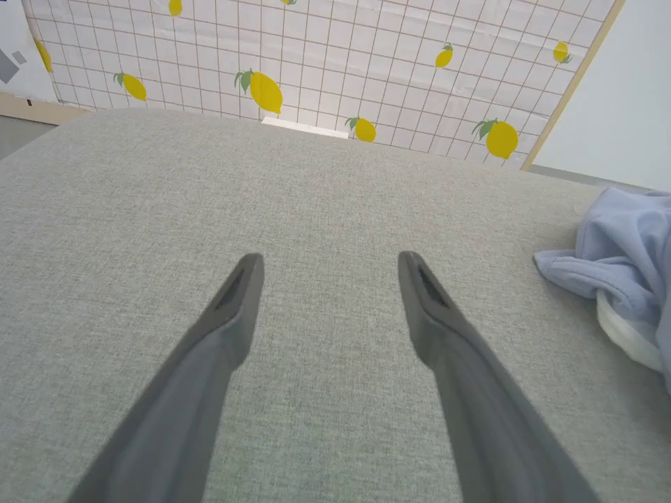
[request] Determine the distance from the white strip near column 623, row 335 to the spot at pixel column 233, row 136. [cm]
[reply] 33.6 cm
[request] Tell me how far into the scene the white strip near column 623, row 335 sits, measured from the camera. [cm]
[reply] 19.7 cm
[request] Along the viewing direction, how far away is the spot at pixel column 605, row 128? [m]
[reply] 0.986 m
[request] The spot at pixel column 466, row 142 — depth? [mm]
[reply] 856 mm
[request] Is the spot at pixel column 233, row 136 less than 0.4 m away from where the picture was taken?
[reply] yep
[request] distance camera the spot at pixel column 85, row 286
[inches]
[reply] 7.0 in
